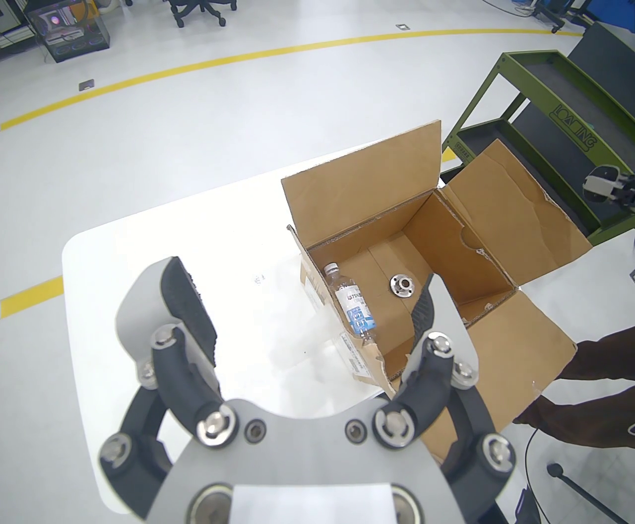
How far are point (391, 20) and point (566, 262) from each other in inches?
128.23

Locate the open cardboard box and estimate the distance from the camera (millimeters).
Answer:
(475, 238), 432 millimeters

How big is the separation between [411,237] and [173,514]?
61.9 centimetres

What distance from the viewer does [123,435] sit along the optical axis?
6.7cm

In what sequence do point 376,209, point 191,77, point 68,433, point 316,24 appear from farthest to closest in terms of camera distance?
point 316,24
point 191,77
point 68,433
point 376,209

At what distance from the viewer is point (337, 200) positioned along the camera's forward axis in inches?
15.30

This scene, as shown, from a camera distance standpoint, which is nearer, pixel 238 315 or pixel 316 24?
pixel 238 315

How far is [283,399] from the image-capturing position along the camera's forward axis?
45.4 centimetres

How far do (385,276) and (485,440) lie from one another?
506mm

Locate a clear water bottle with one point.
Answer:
(355,310)

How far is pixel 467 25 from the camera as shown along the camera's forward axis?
96.46 inches

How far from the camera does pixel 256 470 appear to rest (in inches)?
2.14

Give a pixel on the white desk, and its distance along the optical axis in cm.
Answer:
(199, 238), 55.7 cm

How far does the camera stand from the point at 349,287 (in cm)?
47.9

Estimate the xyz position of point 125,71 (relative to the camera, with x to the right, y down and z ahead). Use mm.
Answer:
(-1393, -1474, 1652)

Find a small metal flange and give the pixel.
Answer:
(401,284)

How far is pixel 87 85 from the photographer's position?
1.565 m

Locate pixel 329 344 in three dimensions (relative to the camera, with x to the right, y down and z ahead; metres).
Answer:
(0.044, 0.168, 0.499)

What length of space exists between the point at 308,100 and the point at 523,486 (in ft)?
7.445

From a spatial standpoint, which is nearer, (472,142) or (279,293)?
(279,293)

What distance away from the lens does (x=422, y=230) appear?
0.537 meters
